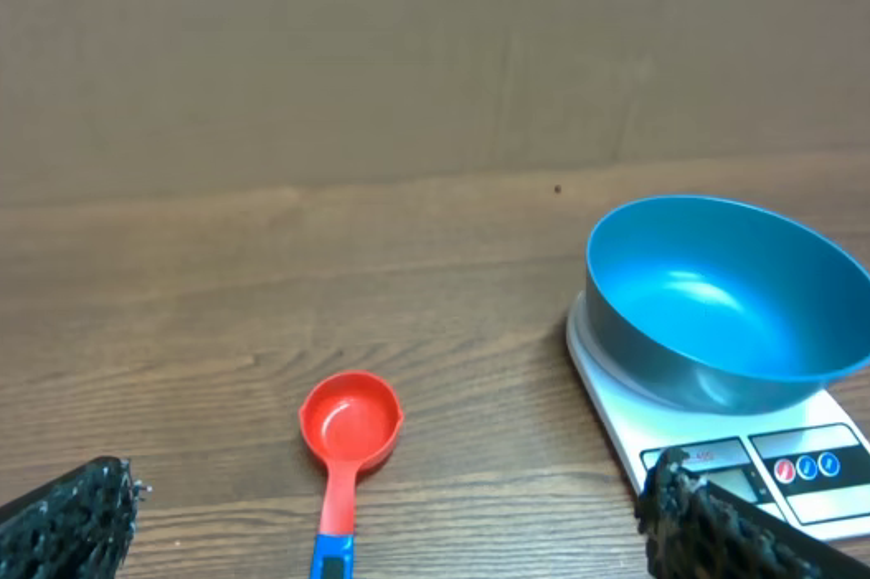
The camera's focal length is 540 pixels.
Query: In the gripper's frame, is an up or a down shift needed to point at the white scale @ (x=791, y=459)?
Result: It's down in the gripper's frame.
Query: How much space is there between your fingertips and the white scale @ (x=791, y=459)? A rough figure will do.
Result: Around 34 centimetres, I'd say.
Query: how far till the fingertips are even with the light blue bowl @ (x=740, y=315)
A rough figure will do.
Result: Still 27 centimetres.
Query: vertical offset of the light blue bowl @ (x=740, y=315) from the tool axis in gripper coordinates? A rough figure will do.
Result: It's 11 centimetres down.
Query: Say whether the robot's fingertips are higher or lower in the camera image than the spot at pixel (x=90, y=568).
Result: In the camera image, the robot's fingertips appear higher than the spot at pixel (x=90, y=568).
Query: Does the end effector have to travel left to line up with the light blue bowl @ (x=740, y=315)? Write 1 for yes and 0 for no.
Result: 0
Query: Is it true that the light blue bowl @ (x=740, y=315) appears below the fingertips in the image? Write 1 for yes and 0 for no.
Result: 0.
